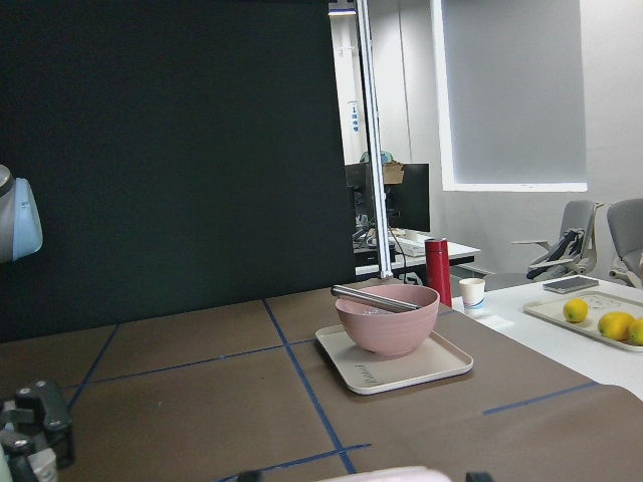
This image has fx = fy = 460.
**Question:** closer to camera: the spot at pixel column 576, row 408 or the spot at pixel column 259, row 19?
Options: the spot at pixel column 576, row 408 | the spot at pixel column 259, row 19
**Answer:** the spot at pixel column 576, row 408

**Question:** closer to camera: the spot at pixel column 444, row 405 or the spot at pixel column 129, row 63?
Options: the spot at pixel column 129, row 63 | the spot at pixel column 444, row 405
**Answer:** the spot at pixel column 444, row 405

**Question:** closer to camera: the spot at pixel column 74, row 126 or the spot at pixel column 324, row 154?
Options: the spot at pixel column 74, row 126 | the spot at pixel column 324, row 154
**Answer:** the spot at pixel column 74, row 126

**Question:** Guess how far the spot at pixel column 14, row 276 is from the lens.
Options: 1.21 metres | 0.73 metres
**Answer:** 1.21 metres

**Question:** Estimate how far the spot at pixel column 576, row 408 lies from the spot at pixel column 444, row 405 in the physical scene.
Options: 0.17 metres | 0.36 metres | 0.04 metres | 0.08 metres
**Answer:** 0.17 metres

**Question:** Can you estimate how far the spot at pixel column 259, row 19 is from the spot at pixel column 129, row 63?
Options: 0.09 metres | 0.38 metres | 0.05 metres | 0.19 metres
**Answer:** 0.38 metres

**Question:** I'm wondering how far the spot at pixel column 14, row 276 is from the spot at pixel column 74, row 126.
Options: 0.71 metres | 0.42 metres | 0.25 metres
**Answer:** 0.42 metres

